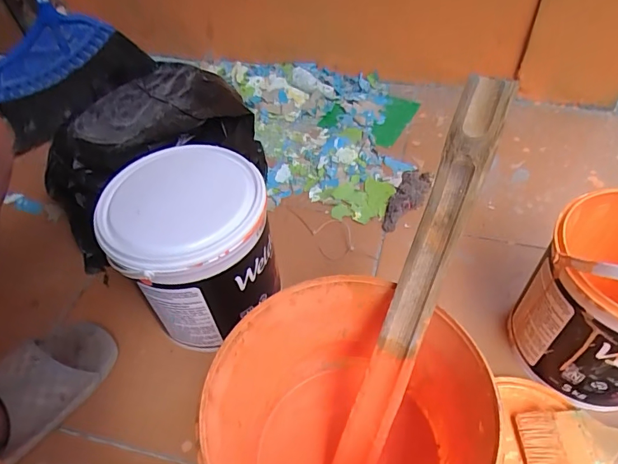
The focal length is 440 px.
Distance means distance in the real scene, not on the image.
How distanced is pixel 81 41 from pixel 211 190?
0.631 meters

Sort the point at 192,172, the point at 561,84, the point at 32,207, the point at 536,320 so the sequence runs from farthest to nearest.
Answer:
the point at 561,84 → the point at 32,207 → the point at 192,172 → the point at 536,320

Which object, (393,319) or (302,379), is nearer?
(393,319)

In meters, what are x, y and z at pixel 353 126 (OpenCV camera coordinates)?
(0.089, -0.205, 0.870)

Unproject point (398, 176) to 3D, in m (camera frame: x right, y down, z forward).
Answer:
(0.154, -0.094, 0.753)

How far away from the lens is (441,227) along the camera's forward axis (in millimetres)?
347

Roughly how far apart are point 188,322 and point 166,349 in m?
0.095

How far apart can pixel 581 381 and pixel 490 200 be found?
328mm

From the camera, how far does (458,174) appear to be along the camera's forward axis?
1.104ft

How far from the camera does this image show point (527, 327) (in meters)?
0.496

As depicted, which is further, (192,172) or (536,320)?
(192,172)

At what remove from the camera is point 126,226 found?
1.517ft

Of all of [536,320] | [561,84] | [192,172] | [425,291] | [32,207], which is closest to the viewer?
[425,291]

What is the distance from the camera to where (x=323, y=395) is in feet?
1.614

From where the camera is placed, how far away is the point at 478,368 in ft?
1.094

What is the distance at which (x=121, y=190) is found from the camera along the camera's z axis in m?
0.508

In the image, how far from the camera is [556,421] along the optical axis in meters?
0.456

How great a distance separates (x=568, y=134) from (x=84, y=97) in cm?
96.3

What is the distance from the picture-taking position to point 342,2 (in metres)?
0.563

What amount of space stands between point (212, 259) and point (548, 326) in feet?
1.174

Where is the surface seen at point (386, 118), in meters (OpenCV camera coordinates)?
(0.160, -0.232, 0.906)

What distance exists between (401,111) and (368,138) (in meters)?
0.131

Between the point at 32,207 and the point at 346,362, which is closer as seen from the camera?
the point at 346,362
